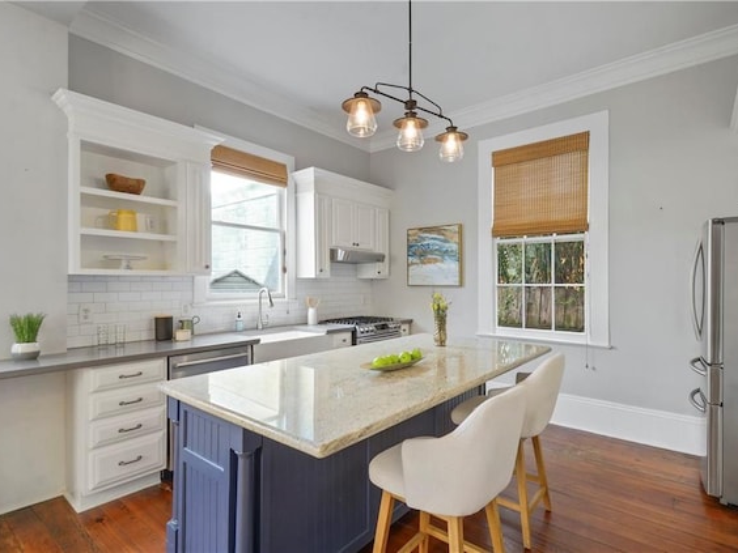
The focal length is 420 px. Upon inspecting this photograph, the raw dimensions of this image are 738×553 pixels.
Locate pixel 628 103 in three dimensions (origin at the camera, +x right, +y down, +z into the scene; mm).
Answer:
(2232, -1482, 3508)

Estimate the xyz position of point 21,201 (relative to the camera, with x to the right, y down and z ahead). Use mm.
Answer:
(-2067, -444, 2542)

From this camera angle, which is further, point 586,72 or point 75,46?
point 586,72

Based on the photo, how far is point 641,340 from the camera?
3.43m

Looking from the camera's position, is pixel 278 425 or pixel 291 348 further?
pixel 291 348

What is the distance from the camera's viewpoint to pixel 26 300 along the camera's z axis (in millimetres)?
2563

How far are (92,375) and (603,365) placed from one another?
3873 millimetres

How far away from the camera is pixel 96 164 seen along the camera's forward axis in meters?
2.97

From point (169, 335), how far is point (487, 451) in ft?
8.81

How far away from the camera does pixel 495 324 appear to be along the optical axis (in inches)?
168

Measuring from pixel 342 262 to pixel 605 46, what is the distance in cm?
313

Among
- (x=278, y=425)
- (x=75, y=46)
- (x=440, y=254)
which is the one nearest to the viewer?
(x=278, y=425)

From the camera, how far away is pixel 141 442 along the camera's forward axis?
2.66 meters

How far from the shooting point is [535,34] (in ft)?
10.1

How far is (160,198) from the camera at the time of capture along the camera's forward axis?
3.29 m

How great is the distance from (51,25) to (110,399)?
7.74ft

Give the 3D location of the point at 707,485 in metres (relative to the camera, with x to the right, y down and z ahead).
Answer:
(2.10, 1.30, 2.53)

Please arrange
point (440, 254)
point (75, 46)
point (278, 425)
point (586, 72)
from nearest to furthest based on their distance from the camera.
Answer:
point (278, 425) < point (75, 46) < point (586, 72) < point (440, 254)

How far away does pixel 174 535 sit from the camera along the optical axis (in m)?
1.83

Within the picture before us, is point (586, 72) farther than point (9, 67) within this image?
Yes

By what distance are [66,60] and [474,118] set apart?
3492 mm

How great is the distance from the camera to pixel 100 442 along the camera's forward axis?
2.51m

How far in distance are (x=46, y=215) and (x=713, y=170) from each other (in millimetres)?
4700
